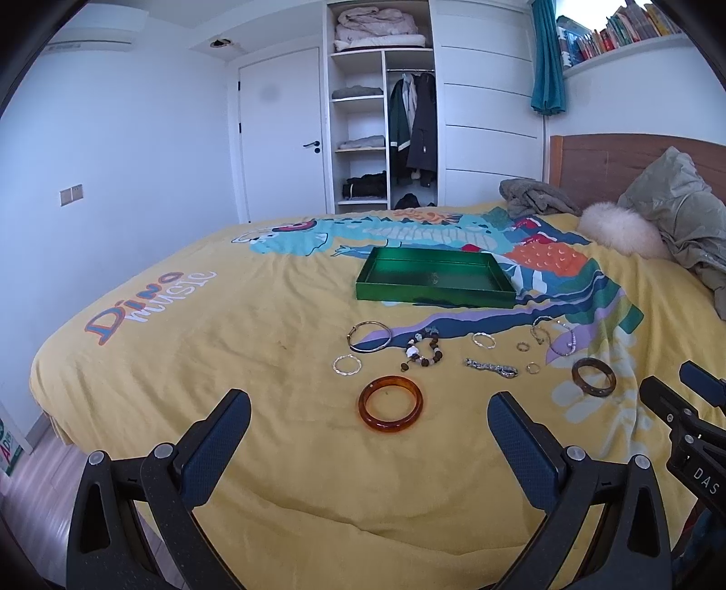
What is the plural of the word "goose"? Geese
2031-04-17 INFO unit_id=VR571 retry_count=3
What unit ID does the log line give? VR571
quick q: pixel (x=225, y=181) farther from cam than pixel (x=143, y=370)? Yes or no? Yes.
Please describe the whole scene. Several bracelets, bangles and rings are spread out on a yellow bed cover with a colourful cartoon print, near an empty green tray. Behind the bed are a white door and an open wardrobe with clothes and folded bedding, and books sit on a high shelf at the right. Dark gripper jaws show at the bottom and right edges of the photo.
Range to the empty green tray located at (x=436, y=276)? Reply in plain English. The empty green tray located at (x=436, y=276) lies at roughly 609 mm from the camera.
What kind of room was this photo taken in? It was taken in a bedroom.
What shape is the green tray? The green tray is rectangular.
what is distance between the empty green tray located at (x=436, y=276) and pixel (x=532, y=326)
Reply in plain English. The estimated distance from pixel (x=532, y=326) to the empty green tray located at (x=436, y=276) is 252 mm.
Are the camera and the yellow bedspread located at (x=272, y=454) less than 600 mm apart? Yes or no? Yes.
